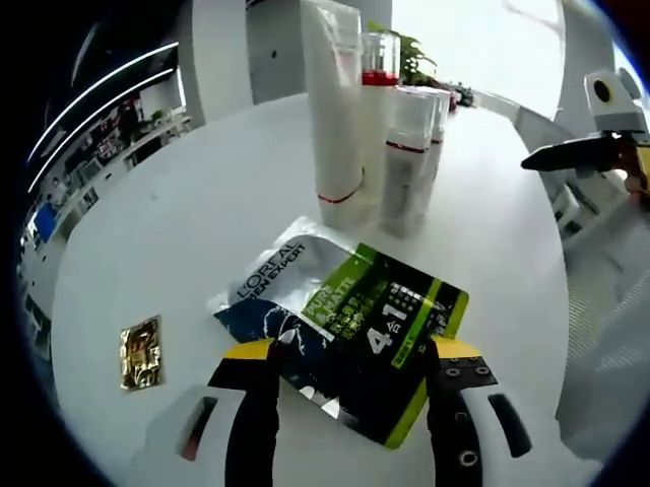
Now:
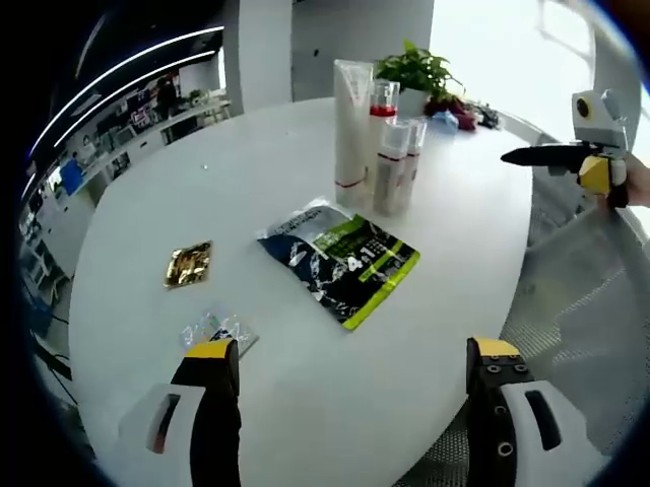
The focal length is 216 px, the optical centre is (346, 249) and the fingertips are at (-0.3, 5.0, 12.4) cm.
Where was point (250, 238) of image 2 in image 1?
[205, 313]
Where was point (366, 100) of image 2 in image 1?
[354, 63]
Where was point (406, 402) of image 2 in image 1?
out of view
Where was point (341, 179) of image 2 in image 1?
[327, 189]
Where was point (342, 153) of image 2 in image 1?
[325, 148]
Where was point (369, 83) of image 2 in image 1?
[356, 37]
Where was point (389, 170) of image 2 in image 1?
[409, 169]
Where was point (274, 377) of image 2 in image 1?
out of view
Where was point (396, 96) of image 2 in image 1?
[396, 56]
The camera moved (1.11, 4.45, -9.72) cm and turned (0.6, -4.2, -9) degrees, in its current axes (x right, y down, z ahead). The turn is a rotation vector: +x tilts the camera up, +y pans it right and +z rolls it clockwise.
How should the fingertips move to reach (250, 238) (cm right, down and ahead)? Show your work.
In image 1: (205, 313)
Lens distortion: too large to triangulate
Estimated depth ≈ 24.1 cm
Right of the camera ≈ -11.6 cm
Down from the camera ≈ -1.3 cm
From the fingertips = (right, down, depth) - fingertips = (-11.6, -1.3, 24.1) - (-0.3, 5.0, 12.4) = (-11.3, -6.3, 11.7) cm
Would the fingertips close on that exact spot? no
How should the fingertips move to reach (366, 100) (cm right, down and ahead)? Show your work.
In image 1: (354, 63)
Lens distortion: too large to triangulate
Estimated depth ≈ 19.8 cm
Right of the camera ≈ 2.2 cm
Down from the camera ≈ -16.7 cm
From the fingertips = (right, down, depth) - fingertips = (2.2, -16.7, 19.8) - (-0.3, 5.0, 12.4) = (2.5, -21.7, 7.4) cm
Would the fingertips close on that exact spot? no
